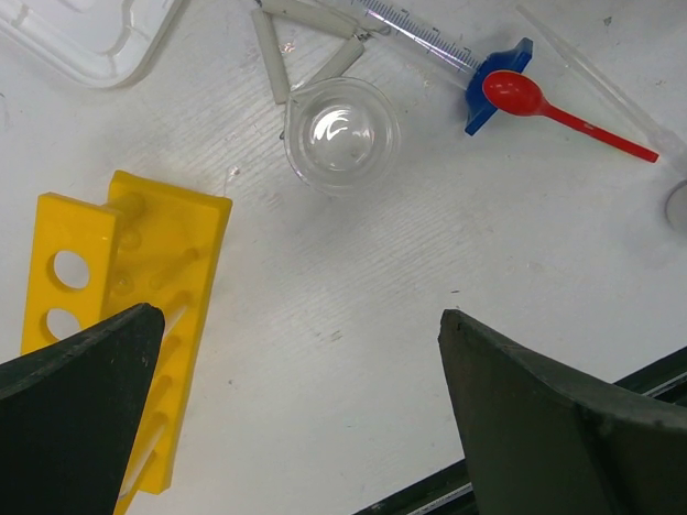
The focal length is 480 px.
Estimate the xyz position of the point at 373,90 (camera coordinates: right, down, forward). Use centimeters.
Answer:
(1.8, -10.3, 29.6)

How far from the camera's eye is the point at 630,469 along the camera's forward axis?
0.061 meters

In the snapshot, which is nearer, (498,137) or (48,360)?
(48,360)

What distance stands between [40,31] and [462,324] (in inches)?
12.09

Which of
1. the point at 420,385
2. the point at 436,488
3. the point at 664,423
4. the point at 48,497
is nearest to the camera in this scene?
the point at 664,423

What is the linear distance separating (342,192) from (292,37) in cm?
9.9

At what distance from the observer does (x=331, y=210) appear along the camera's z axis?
316 millimetres

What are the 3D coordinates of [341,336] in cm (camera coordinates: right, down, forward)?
(-0.2, 5.6, 33.9)

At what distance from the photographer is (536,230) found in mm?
322

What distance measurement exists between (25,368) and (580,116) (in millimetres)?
320

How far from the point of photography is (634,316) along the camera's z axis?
34.0 centimetres

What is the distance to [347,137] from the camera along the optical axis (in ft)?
0.996

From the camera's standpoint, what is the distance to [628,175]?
12.37 inches

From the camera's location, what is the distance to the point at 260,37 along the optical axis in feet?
0.935

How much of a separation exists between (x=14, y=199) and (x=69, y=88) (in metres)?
0.086

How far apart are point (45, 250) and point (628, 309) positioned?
0.363 meters

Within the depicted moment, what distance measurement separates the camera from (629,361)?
349 mm

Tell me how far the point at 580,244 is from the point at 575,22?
13.7cm

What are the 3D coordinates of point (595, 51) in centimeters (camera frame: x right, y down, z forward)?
(15.1, -12.4, 29.5)

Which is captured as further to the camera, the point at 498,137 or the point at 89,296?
the point at 498,137

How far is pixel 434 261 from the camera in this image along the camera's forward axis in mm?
326

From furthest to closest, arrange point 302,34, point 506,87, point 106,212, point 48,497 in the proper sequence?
point 302,34, point 506,87, point 106,212, point 48,497

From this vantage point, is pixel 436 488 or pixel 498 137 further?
pixel 436 488
